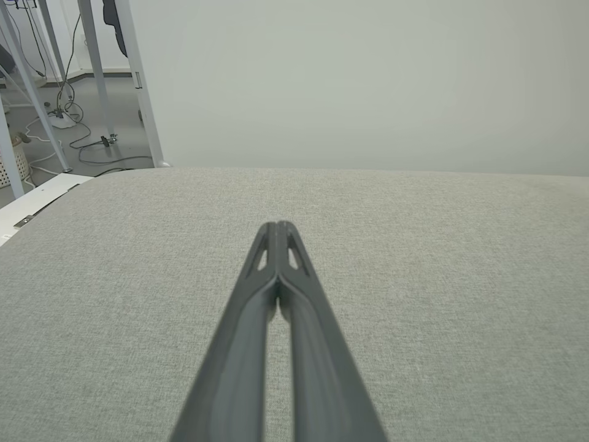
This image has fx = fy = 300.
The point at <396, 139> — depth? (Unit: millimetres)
Its depth is about 667 mm.
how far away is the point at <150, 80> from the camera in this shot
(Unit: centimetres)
61.3 cm or so.
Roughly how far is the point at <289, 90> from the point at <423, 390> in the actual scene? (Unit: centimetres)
approx 56.9 cm
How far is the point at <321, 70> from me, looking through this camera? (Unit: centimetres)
Depth: 58.8 cm.
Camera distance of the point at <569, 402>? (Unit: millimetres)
The depth is 206 mm.
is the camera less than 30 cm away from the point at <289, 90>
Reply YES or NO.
NO.
